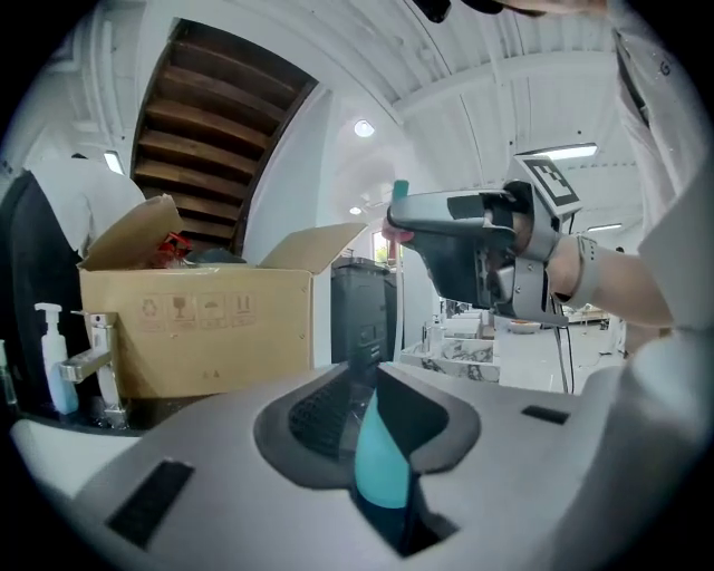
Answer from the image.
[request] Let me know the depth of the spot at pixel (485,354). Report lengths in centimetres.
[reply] Around 79.6 cm.
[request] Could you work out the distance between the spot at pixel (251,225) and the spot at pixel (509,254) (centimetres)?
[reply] Around 219.7 cm.
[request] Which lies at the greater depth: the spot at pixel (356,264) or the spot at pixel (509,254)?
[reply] The spot at pixel (356,264).
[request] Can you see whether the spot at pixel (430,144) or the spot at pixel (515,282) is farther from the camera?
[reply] The spot at pixel (430,144).
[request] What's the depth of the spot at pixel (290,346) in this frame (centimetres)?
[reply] Around 38.2 cm.
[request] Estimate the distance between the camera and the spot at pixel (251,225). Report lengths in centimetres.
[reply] Around 170.8 cm.
